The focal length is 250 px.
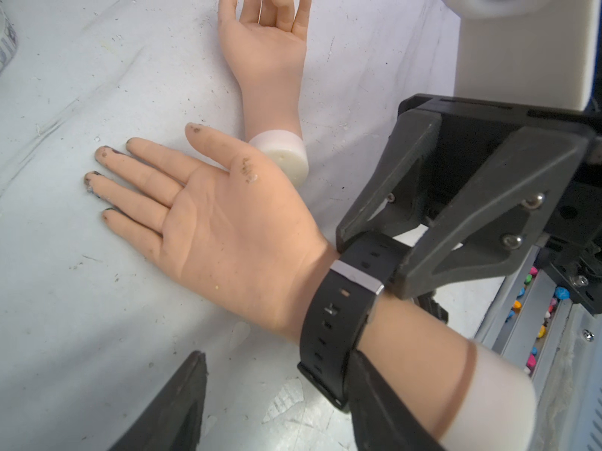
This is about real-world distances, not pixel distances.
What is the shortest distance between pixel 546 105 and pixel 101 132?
270mm

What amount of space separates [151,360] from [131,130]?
0.524ft

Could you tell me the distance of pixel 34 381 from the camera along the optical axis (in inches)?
4.72

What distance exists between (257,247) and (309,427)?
11.4 centimetres

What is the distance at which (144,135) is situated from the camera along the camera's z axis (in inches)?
7.54

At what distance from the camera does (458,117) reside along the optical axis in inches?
5.11

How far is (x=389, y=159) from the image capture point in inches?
5.04

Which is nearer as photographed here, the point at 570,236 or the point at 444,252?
the point at 444,252

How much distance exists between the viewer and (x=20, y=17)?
191 millimetres

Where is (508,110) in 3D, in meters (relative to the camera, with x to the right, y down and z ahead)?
(0.096, -0.051, 0.127)

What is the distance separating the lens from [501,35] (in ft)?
0.37

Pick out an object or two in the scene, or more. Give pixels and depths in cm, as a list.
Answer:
- black watch [337, 319]: 9.8 cm

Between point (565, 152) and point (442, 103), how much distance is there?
0.200 feet

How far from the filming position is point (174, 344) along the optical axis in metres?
0.15

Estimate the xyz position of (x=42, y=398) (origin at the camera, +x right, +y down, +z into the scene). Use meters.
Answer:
(-0.133, 0.084, 0.119)

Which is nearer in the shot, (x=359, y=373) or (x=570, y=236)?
(x=359, y=373)

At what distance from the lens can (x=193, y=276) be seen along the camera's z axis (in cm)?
13.8
